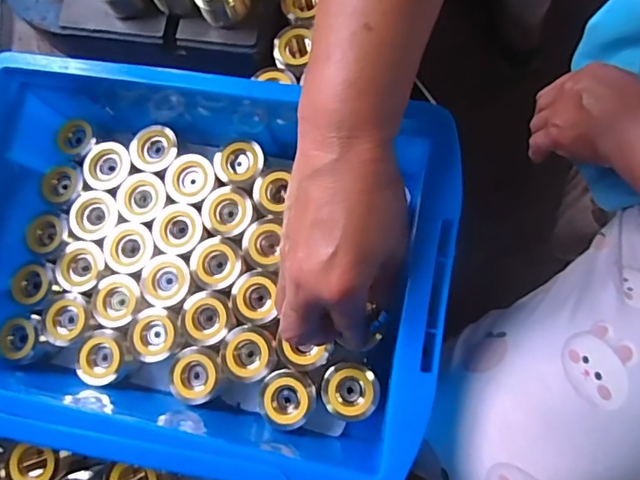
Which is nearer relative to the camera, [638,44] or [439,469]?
[439,469]

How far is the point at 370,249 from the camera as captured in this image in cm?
26.6

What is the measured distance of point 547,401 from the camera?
11.18 inches

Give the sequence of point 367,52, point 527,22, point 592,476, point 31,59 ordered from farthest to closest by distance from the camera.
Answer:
point 527,22 > point 31,59 > point 592,476 > point 367,52

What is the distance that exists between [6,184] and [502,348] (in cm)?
39.8

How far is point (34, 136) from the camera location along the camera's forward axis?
40.8 centimetres

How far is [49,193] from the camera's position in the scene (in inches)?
15.89

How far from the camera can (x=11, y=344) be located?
0.380 meters

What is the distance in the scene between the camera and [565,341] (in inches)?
12.05

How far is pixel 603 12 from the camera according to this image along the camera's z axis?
1.420ft

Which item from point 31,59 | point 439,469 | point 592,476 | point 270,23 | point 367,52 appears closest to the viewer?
point 367,52

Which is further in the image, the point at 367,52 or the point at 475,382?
the point at 475,382

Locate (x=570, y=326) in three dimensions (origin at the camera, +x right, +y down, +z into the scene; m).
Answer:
(0.162, 0.056, 0.318)

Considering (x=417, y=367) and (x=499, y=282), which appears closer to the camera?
(x=417, y=367)

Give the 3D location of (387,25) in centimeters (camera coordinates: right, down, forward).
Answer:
(3.3, -10.7, 24.4)

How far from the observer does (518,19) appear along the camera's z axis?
73.5cm

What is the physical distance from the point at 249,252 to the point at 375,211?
14.4 centimetres

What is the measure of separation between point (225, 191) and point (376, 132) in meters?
0.172

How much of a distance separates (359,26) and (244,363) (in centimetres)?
24.3

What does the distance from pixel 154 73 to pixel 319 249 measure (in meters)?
0.181

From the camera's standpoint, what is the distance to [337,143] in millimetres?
256

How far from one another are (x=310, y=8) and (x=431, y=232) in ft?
0.742

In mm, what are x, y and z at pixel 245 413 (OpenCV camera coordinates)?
(-57, 134, 378)
